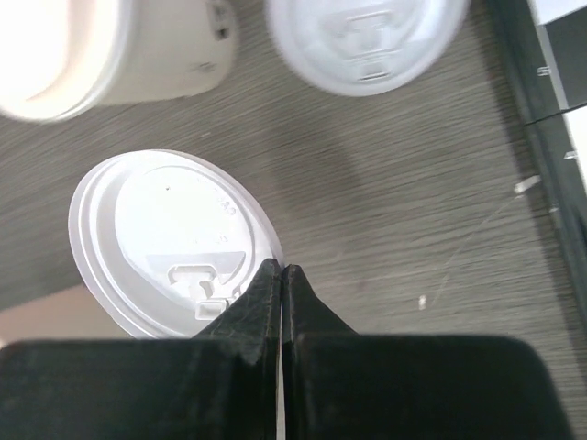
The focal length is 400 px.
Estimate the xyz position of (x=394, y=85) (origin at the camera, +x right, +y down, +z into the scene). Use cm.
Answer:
(4.8, -6.4, 19.0)

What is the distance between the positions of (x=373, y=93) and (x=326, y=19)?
0.045m

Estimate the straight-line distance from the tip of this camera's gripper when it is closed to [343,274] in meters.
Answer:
0.097

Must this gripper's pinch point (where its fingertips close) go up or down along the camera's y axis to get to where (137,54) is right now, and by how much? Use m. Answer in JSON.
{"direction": "up", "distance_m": 0.082}

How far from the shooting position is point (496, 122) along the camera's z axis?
19.3 centimetres

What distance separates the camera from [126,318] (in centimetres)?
17.0

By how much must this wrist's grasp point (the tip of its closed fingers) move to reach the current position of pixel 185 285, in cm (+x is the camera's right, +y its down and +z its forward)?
(-4.2, 0.8, 1.9)

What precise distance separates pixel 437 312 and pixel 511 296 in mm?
38

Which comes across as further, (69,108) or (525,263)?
(525,263)

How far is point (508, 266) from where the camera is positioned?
0.206m

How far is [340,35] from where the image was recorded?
0.199 meters

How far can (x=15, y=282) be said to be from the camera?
0.354m

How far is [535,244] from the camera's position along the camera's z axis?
199 millimetres

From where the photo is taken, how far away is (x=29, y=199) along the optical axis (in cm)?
32.2

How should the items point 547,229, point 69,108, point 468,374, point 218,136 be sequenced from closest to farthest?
point 468,374, point 69,108, point 547,229, point 218,136

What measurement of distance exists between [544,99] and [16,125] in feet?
1.159

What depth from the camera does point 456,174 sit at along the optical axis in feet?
0.671

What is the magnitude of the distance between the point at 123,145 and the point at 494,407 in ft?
0.944

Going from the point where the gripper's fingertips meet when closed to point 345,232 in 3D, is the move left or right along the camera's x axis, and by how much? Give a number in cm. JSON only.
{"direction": "right", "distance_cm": 3.4}

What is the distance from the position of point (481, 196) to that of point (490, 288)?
0.164 feet

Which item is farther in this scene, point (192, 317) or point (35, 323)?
point (35, 323)

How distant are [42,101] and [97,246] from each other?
0.058m

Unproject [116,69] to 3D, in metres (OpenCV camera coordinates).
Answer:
(-0.063, -0.053, 0.140)

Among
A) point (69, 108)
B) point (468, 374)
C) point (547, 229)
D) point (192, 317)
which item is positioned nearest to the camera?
point (468, 374)

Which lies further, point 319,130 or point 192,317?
point 319,130

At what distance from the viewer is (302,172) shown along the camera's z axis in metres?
0.234

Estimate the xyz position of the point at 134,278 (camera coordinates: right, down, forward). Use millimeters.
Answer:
(-69, 25, 171)
